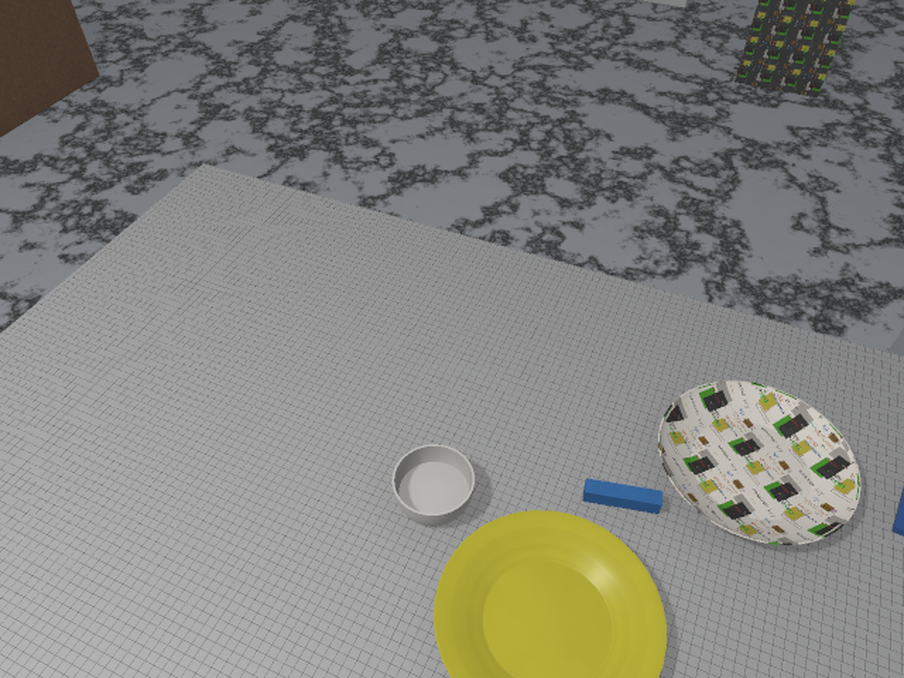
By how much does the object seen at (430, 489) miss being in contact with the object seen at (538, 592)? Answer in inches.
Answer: 0.9
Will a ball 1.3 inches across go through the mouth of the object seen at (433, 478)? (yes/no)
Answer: yes
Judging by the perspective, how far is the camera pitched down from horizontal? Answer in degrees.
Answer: 47
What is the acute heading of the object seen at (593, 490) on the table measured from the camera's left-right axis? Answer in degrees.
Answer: 11
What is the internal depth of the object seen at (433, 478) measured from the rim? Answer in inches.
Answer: 0.9
